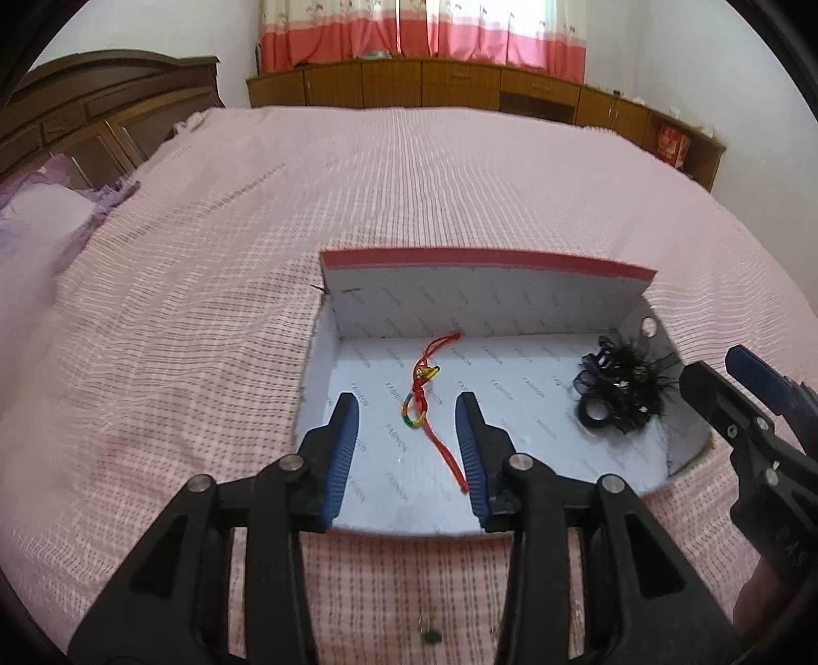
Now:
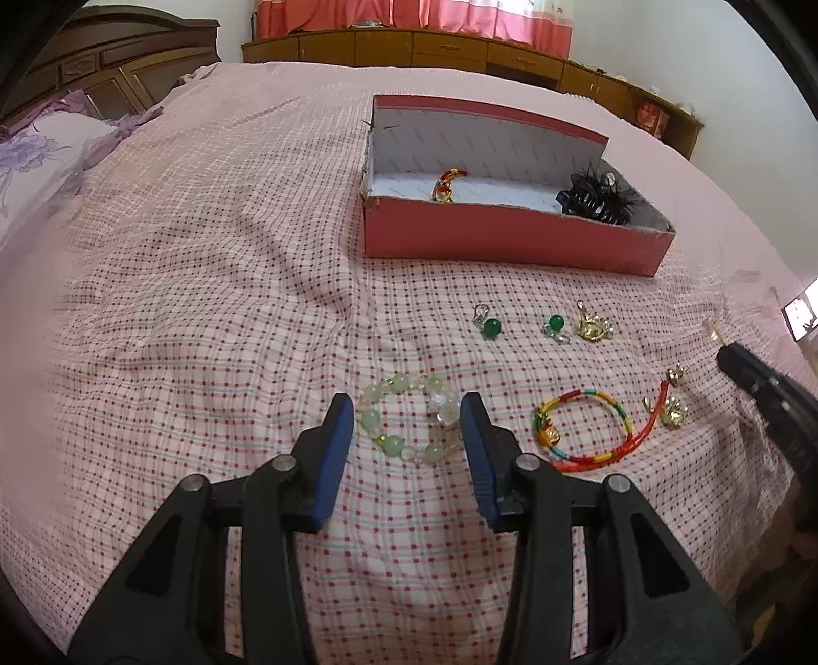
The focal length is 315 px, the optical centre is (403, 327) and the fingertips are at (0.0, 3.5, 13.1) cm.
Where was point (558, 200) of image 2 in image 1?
[579, 376]
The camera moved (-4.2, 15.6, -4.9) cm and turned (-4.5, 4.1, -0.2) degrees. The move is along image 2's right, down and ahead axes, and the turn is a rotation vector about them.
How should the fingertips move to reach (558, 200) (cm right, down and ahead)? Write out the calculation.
Same point in image 1: (579, 376)
Lens distortion: too large to triangulate
Depth by eye ≈ 27.3 cm
Right of the camera ≈ 15.8 cm
Down from the camera ≈ -12.8 cm
Offset = (right, down, depth) - fingertips = (15.8, -12.8, 27.3) - (0.0, 3.5, 13.1) = (15.8, -16.3, 14.2) cm
Would closing now pinch that exact spot? no
